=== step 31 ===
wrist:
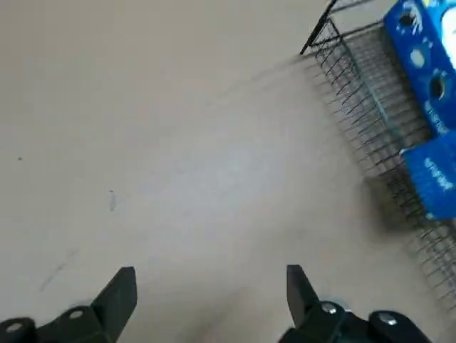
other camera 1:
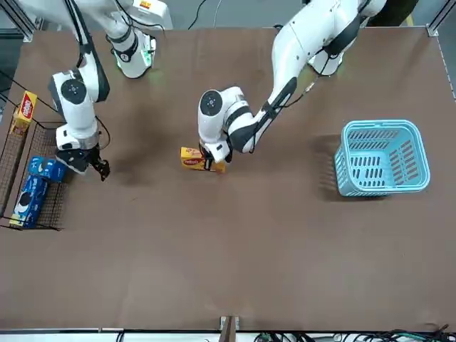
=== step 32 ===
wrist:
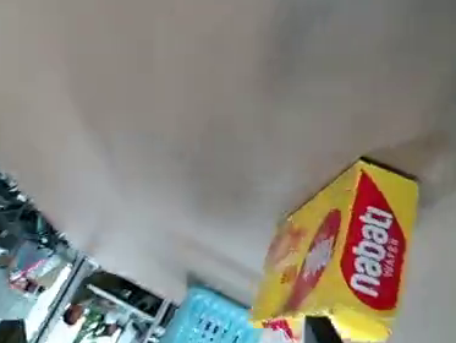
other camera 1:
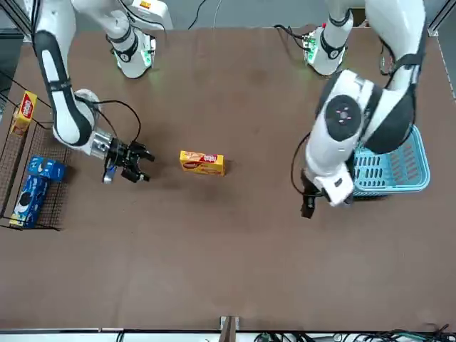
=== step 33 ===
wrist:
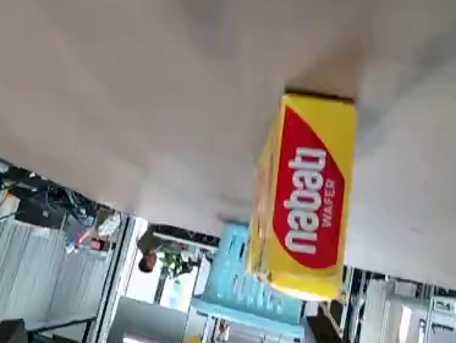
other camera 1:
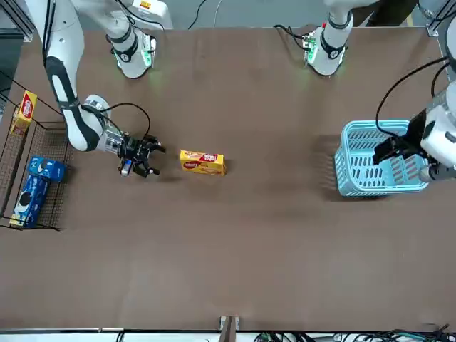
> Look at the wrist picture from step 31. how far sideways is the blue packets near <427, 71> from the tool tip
right 9.0 in
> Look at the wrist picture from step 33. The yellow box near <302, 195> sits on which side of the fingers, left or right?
right
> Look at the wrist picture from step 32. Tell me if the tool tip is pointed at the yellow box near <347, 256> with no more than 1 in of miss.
nope
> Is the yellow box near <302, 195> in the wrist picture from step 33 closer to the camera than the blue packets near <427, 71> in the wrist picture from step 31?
yep
